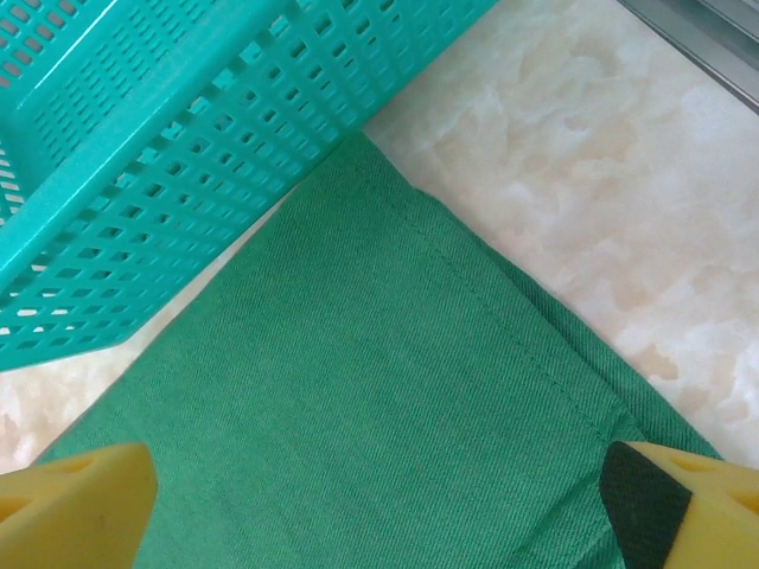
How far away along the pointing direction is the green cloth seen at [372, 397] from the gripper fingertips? 7.9 cm
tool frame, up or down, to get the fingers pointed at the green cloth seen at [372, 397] down
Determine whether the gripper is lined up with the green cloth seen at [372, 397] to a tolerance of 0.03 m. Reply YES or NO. NO
